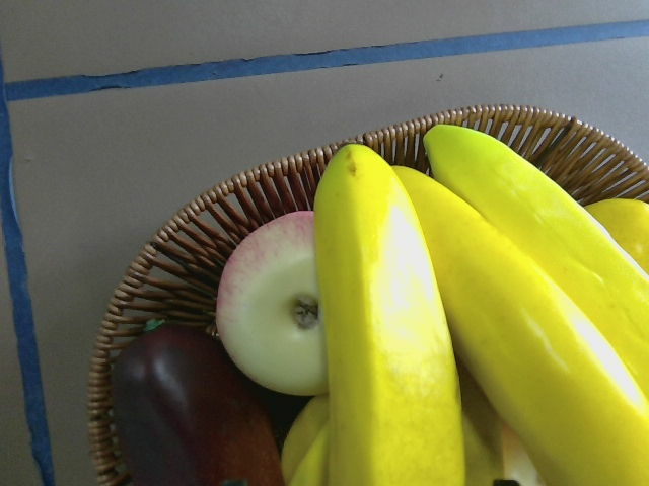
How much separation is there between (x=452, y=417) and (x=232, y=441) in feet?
0.306

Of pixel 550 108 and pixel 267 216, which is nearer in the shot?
pixel 267 216

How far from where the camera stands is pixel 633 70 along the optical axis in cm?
28.5

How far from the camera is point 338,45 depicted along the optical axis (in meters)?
0.265

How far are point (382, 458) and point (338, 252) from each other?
0.210ft

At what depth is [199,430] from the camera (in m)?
0.184

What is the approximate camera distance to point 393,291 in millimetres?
146

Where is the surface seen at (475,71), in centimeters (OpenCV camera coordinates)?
(8.7, -10.0, 27.4)

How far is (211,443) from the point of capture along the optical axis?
0.184 metres

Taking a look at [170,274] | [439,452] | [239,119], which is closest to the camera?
[439,452]

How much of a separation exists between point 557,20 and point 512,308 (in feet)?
0.708

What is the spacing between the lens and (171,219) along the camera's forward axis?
210 mm

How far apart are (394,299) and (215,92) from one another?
0.562 ft

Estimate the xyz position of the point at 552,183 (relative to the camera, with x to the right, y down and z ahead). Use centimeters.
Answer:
(8.8, -2.3, 18.3)

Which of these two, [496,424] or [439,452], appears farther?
[496,424]

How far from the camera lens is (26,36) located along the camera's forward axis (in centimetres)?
24.8

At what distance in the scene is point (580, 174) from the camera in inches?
9.82

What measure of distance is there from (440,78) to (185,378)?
0.692 ft

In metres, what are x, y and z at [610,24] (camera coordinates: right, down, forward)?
(0.173, -0.132, 0.284)

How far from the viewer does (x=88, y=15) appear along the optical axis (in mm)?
252

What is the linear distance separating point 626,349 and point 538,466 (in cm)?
5.0

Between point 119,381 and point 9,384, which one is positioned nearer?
point 119,381

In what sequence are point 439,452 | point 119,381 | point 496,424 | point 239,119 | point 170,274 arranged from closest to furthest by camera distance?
point 439,452 < point 496,424 < point 119,381 < point 170,274 < point 239,119
